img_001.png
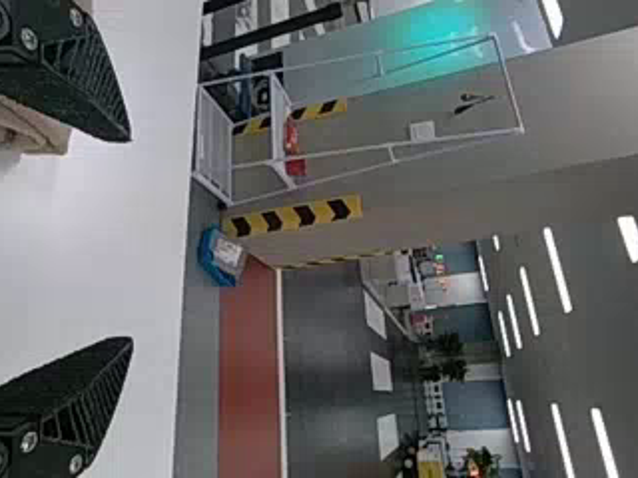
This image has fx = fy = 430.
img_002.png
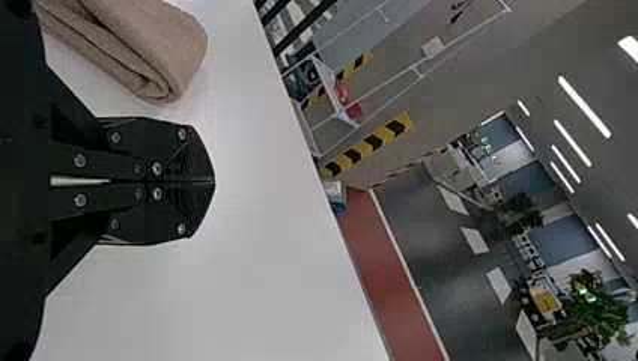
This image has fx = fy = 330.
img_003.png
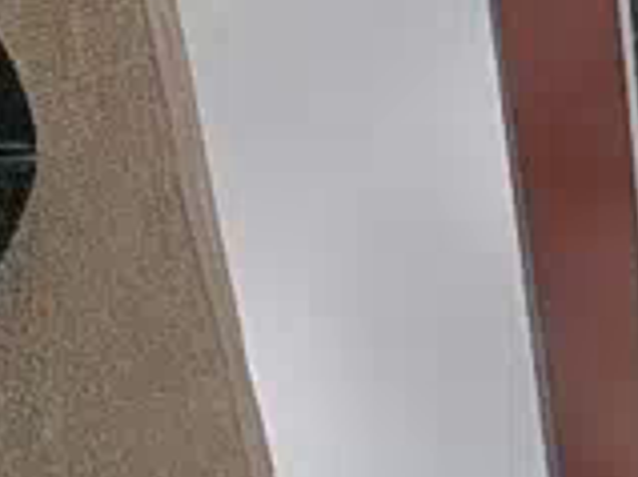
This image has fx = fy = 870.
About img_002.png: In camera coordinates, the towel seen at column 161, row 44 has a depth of 0.4 meters.
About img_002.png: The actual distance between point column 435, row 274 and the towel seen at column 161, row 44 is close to 3.8 meters.
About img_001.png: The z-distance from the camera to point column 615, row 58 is 2.1 meters.
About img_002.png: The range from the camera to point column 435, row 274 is 3.6 meters.
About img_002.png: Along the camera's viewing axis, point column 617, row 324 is 6.7 meters out.
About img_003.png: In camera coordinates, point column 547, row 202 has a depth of 2.5 meters.
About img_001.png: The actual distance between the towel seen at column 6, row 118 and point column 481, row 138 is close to 2.1 meters.
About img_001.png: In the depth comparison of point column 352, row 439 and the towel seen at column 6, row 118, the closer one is the towel seen at column 6, row 118.
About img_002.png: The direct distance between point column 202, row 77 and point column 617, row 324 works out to 9.3 meters.
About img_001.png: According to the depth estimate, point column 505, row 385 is 13.1 meters from the camera.
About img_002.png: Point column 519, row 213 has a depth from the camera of 12.0 meters.
